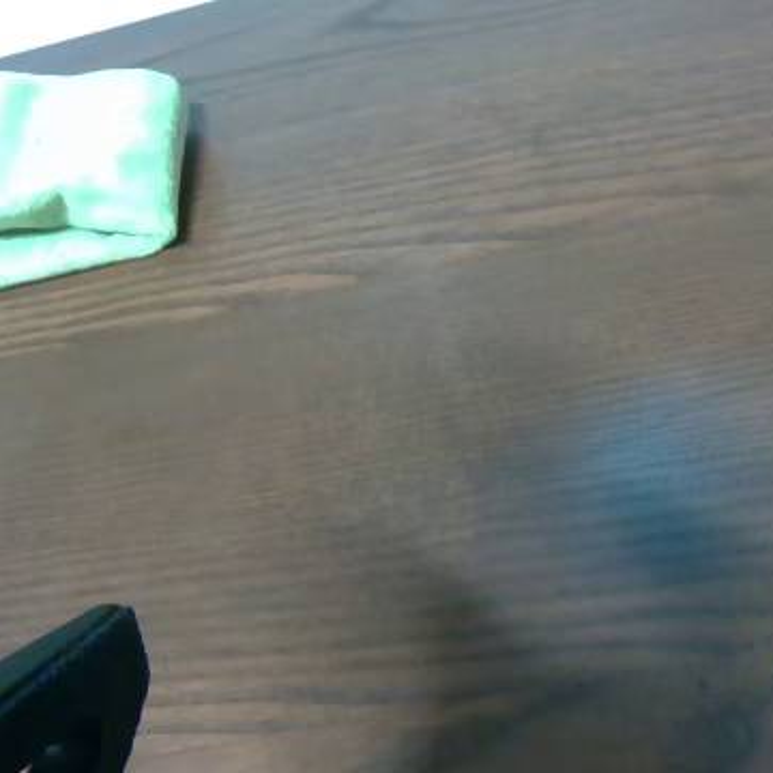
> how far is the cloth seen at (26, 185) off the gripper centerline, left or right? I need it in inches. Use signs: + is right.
-8.2
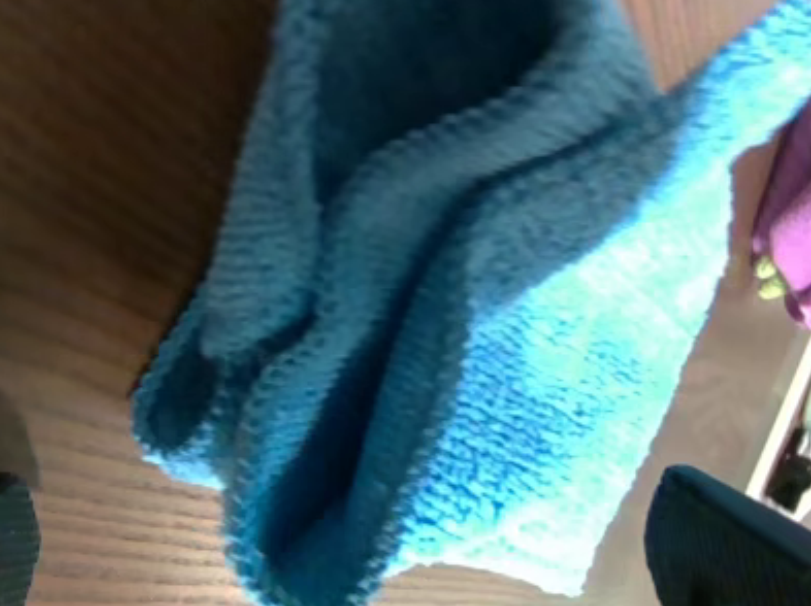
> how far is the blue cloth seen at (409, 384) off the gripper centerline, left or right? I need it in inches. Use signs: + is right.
0.5
